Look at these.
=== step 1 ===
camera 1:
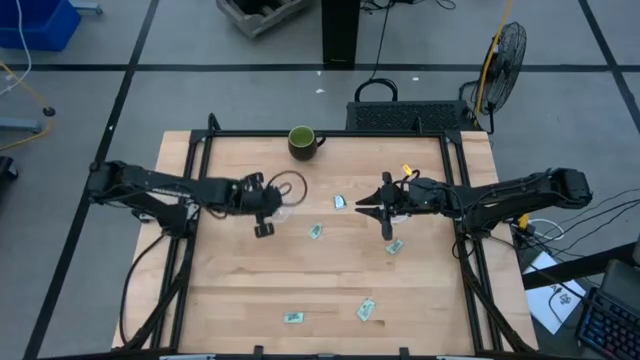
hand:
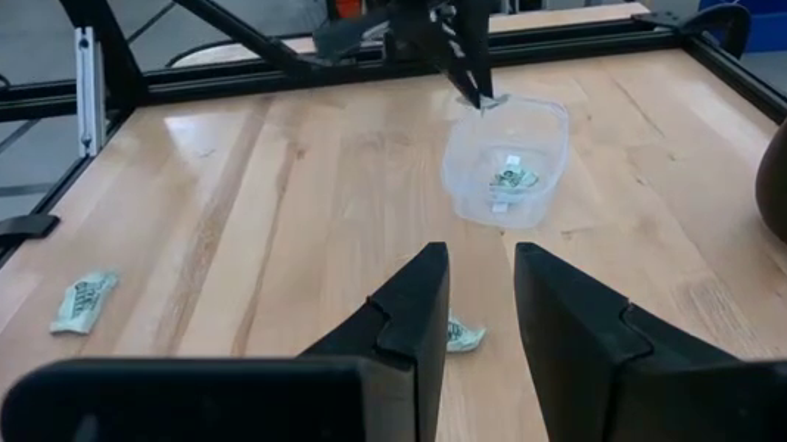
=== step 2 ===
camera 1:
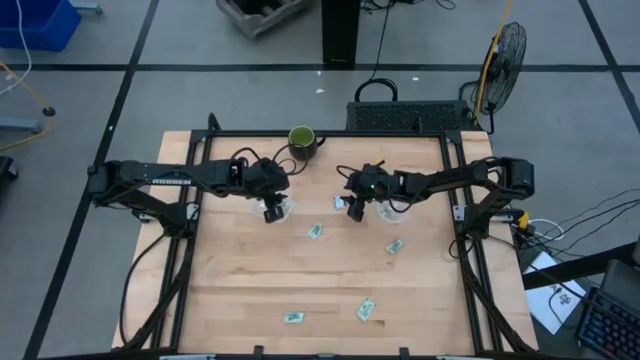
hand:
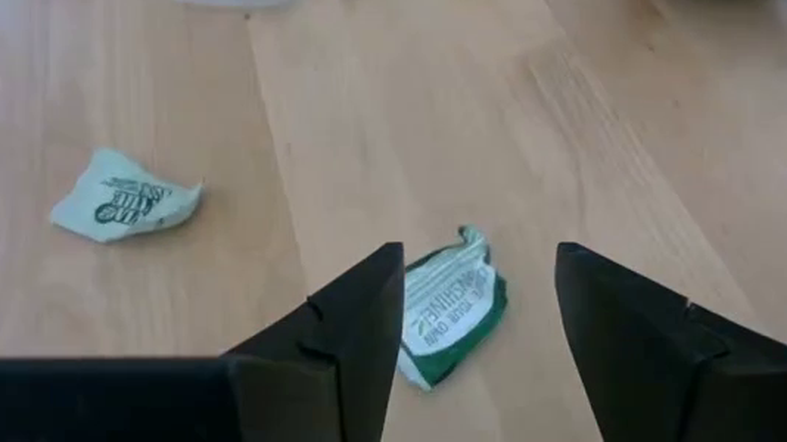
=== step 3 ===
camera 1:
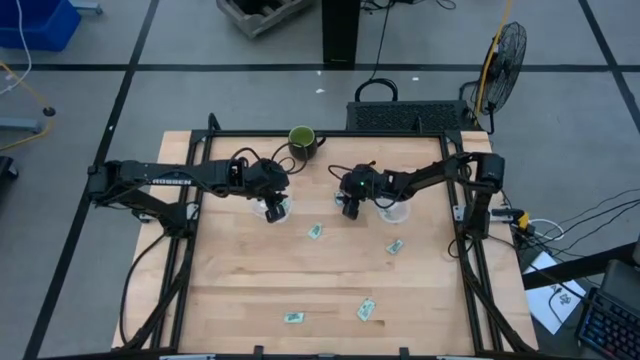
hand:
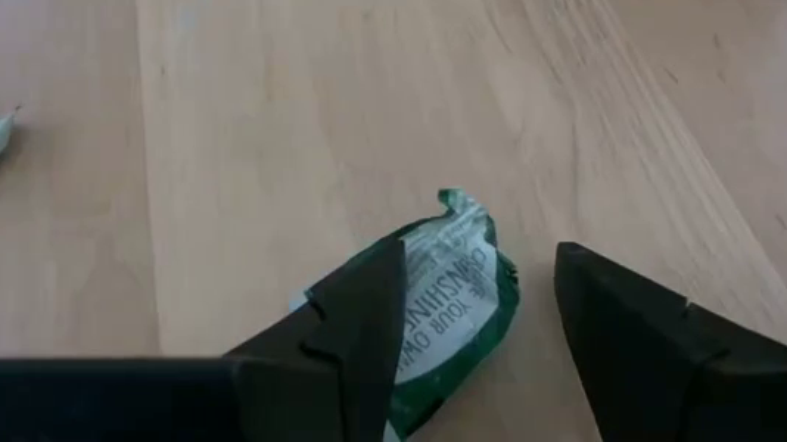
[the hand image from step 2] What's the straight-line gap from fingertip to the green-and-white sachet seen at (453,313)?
It's 5.4 centimeters.

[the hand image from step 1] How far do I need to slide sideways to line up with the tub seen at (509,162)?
6.0 centimeters to the right, approximately.

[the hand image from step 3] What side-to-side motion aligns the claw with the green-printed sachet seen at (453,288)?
Roughly 0.6 centimeters to the left for the green-printed sachet seen at (453,288).

